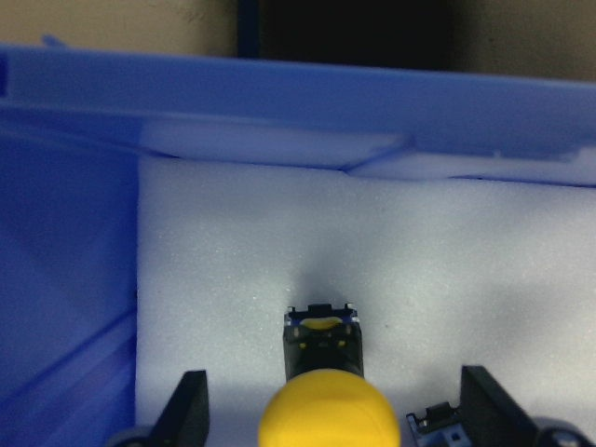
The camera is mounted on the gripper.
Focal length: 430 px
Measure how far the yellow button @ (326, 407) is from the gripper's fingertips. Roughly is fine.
about 3 cm

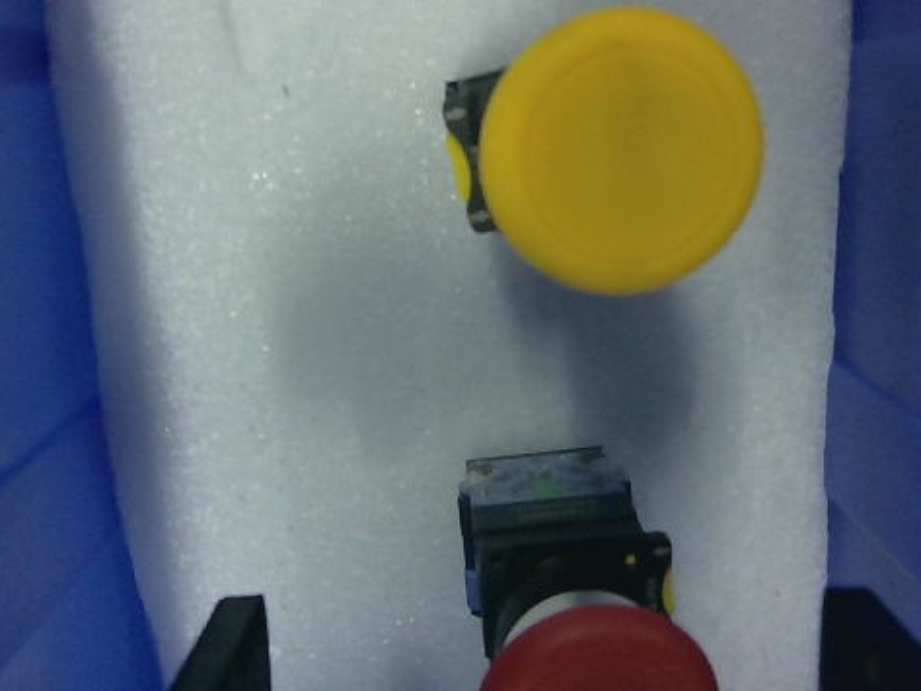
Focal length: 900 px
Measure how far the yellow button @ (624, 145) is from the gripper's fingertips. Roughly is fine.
about 9 cm

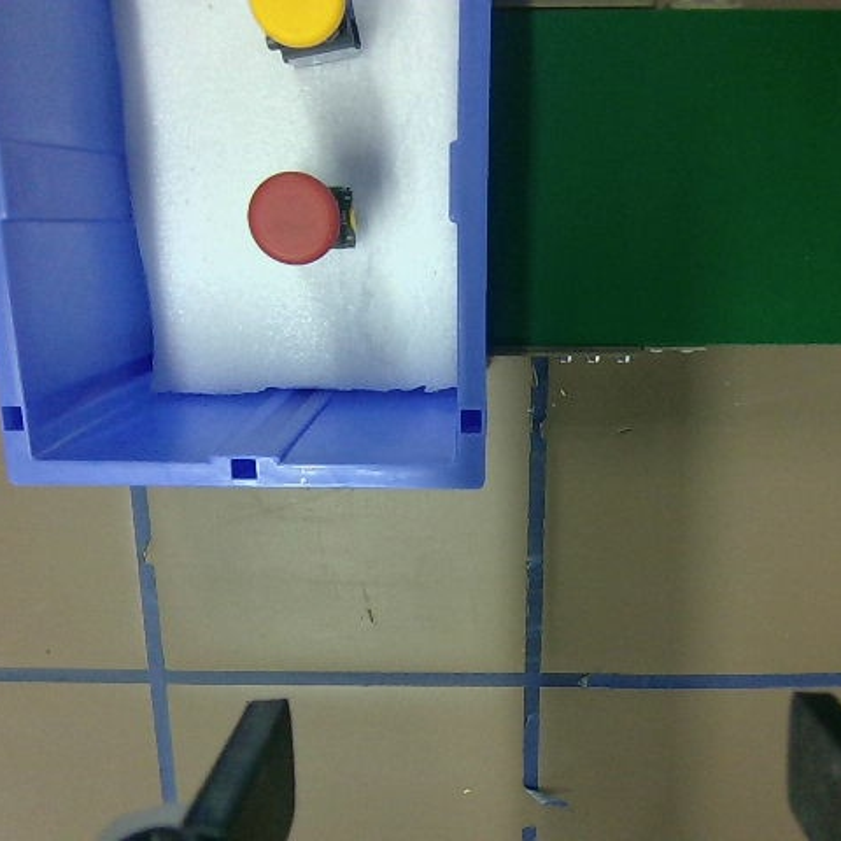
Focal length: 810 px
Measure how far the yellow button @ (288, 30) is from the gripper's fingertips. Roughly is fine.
about 28 cm

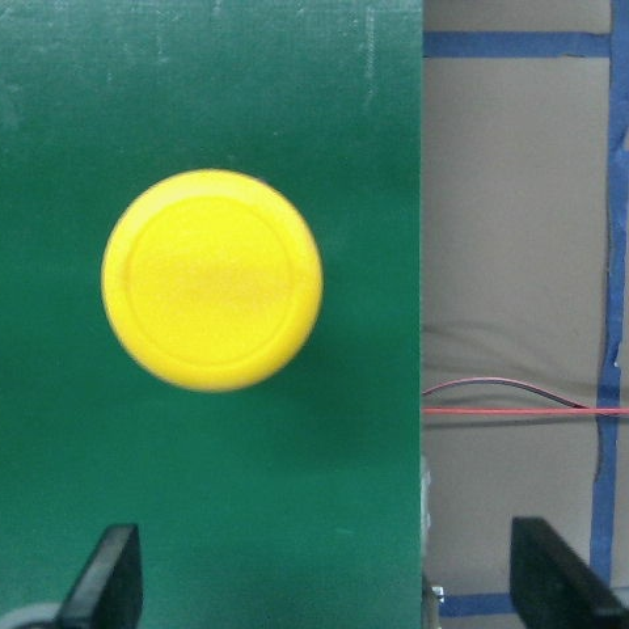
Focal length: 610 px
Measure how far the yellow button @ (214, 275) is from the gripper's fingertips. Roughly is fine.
about 7 cm

